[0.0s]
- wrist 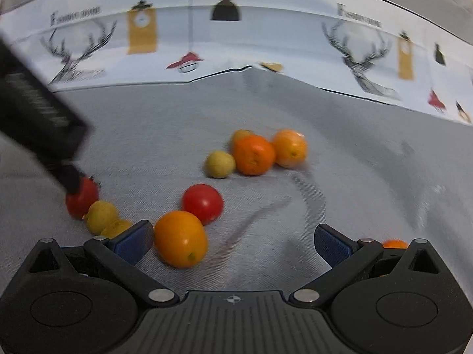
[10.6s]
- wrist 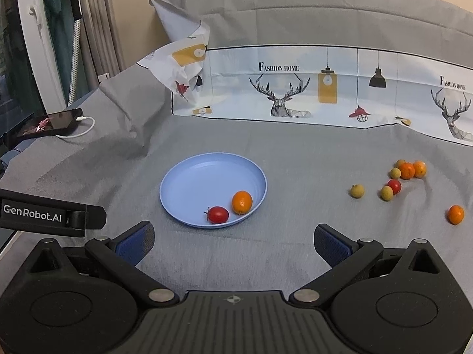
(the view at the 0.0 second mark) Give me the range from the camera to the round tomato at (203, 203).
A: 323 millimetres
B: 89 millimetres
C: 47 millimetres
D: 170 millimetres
D

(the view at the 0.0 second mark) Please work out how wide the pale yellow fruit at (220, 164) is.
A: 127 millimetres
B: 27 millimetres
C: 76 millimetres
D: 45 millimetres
B

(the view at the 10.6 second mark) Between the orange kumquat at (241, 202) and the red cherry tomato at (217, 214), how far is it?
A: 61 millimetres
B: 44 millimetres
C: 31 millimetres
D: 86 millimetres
B

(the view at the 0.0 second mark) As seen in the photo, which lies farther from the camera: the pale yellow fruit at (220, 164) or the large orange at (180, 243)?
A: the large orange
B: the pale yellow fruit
B

